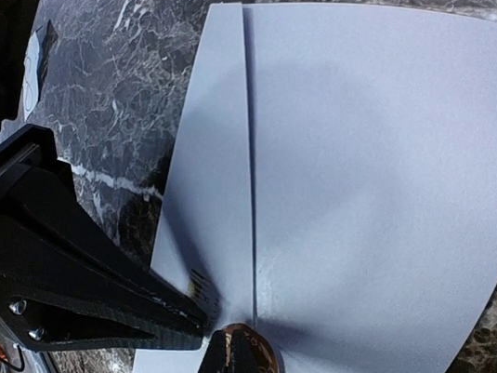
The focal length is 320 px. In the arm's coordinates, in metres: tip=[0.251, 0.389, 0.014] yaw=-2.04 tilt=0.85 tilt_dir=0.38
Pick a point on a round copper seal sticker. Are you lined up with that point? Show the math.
Round copper seal sticker: pixel (264, 353)
Where the gripper would land, going straight down: (238, 337)
Offset right in the image ≈ 0.012 m
Offset up in the image ≈ -0.002 m
Image right, in the arm's axes = (cos(yaw), sin(yaw)) = (cos(-2.04), sin(-2.04)) = (-0.452, -0.892)
Image up, in the arm's axes = (-sin(yaw), cos(yaw)) = (0.892, -0.452)
Move = offset right * image right + offset up * image up = 0.012 * (-0.452, -0.892) + (-0.002) * (0.892, -0.452) = (-0.007, -0.010) m
Target = tip + move = (0.251, 0.389) + (-0.007, -0.010) = (0.244, 0.379) m
Length of the move = sqrt((-0.007)^2 + (-0.010)^2) = 0.012 m
Lined up (within 0.02 m)? 0.012 < 0.02, so yes
